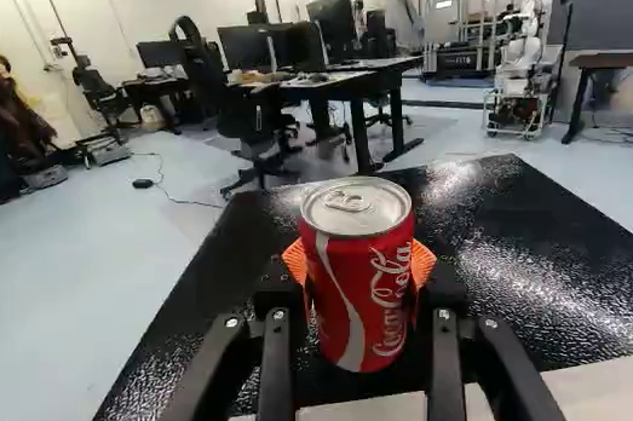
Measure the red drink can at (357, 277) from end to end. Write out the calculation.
Physical span: about 11.4 cm
Endpoints: (357, 177), (357, 372)
Apparent span = 372 - 177 = 195 px
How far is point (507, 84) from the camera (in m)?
2.549
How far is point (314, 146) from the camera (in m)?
3.201
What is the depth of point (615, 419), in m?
0.155
